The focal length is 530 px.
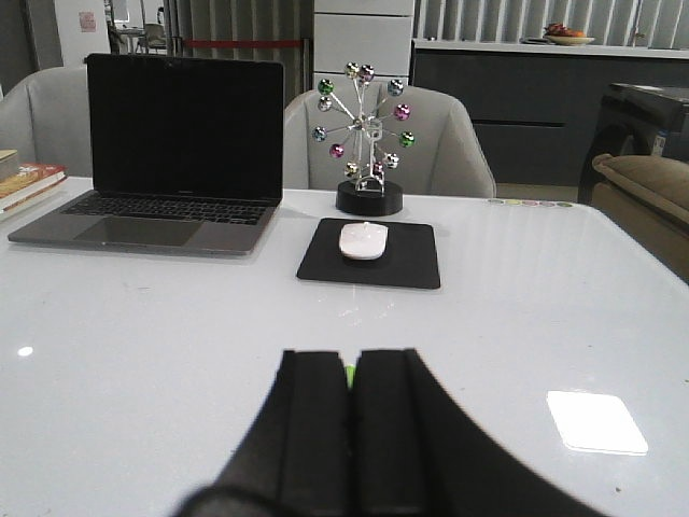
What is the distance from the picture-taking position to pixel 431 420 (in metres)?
0.089

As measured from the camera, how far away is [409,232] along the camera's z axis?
2.372 ft

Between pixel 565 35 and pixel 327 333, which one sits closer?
pixel 327 333

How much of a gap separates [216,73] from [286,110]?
0.245 meters

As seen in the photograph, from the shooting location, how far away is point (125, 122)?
800 mm

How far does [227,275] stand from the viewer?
0.591 meters

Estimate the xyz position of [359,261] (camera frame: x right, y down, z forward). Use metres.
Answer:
(0.021, 0.018, 0.629)

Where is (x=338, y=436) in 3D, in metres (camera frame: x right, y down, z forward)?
(0.000, 0.031, 0.086)

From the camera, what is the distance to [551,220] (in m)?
0.785

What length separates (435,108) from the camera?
0.999 metres

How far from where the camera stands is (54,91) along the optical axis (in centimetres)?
115.2

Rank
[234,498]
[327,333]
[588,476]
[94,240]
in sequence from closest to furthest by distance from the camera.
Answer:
[234,498] → [588,476] → [327,333] → [94,240]

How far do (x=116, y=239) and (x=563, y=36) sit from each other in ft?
10.012

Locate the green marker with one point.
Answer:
[350, 375]

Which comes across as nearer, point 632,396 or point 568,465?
point 568,465

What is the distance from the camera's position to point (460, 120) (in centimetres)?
98.6

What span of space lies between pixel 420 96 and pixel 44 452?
2.817 ft

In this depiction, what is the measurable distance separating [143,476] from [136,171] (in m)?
0.580
